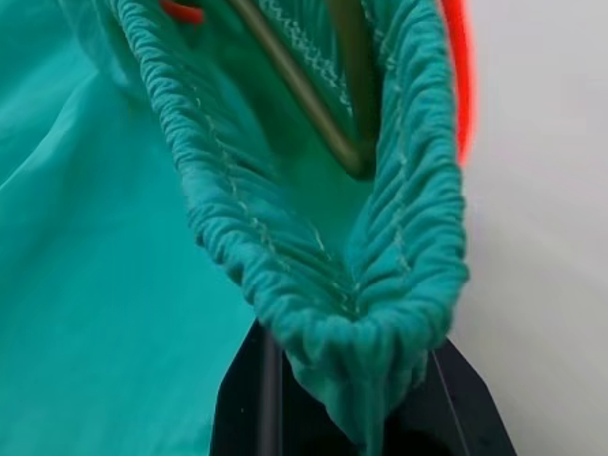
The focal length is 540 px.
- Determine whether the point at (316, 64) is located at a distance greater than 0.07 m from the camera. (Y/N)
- Y
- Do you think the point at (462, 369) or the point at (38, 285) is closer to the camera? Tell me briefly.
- The point at (462, 369) is closer.
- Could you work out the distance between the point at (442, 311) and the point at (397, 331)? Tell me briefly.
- Close to 0.005 m.
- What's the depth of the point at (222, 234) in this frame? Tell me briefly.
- 0.064 m, roughly.
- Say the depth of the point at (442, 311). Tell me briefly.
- 0.057 m from the camera.
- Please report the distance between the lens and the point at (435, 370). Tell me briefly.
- Roughly 0.067 m.
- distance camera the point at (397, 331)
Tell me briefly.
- Approximately 0.056 m.
